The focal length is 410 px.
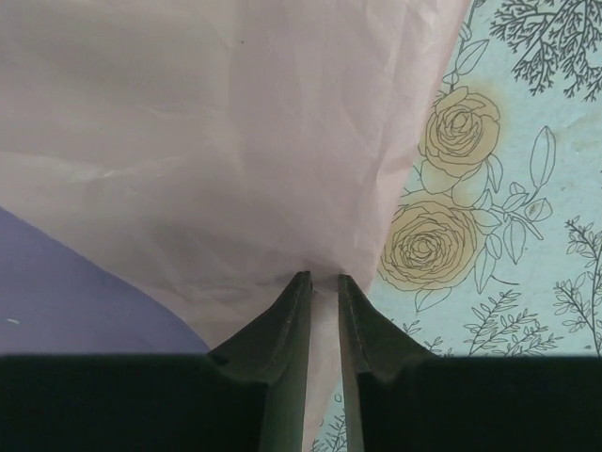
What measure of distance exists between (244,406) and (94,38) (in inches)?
4.65

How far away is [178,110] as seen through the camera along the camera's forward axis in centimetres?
12.8

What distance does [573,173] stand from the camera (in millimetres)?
130

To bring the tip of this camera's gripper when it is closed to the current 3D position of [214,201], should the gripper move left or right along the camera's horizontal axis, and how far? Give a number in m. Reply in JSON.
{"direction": "left", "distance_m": 0.038}

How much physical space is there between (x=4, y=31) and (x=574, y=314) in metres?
0.22

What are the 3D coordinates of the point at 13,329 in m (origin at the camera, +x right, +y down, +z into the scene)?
(-0.115, 0.041, 0.169)

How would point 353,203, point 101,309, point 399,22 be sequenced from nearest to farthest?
point 399,22 < point 353,203 < point 101,309

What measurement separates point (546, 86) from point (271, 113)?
0.09 meters

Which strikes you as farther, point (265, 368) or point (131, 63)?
point (131, 63)

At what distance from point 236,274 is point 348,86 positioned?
0.250 ft

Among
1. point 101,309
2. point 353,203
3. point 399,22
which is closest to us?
point 399,22

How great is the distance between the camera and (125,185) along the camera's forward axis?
13.8cm

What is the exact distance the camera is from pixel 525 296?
0.493 feet

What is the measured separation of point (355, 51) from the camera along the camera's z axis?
0.386 feet

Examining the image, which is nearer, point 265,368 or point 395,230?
point 265,368

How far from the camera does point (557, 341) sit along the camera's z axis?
0.16m

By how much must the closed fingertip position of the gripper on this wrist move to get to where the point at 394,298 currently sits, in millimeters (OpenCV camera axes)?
(27, 8, 5)

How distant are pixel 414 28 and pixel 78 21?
9.6 cm

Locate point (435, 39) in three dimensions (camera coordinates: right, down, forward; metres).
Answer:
(0.040, -0.055, 0.116)

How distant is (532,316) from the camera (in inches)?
6.07

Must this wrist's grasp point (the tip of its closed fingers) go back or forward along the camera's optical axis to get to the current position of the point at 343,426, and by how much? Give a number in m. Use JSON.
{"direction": "forward", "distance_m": 0.035}

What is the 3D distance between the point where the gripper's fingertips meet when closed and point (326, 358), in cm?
3.8

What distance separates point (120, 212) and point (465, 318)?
134 millimetres

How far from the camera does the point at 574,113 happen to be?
0.401 ft

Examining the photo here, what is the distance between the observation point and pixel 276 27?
117 mm

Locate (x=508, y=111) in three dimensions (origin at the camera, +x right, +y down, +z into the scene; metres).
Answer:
(0.066, -0.036, 0.123)
